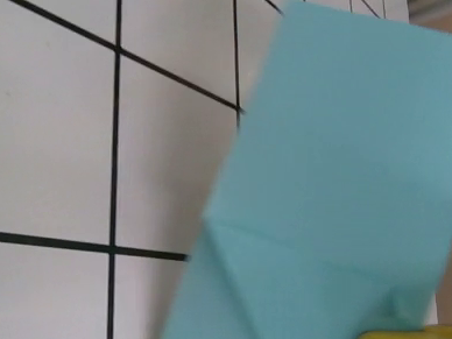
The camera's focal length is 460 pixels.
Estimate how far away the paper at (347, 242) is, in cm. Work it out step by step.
Actual size: about 9.3 cm
Endpoints: (210, 195), (440, 275)
Apparent size = sqrt((440 - 210)^2 + (275 - 195)^2) = 244 px
Depth = focal length * actual size / apparent size = 460 * 9.3 / 244 = 17.5 cm
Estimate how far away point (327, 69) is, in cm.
18.5
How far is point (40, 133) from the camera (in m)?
0.192
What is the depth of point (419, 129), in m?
0.177
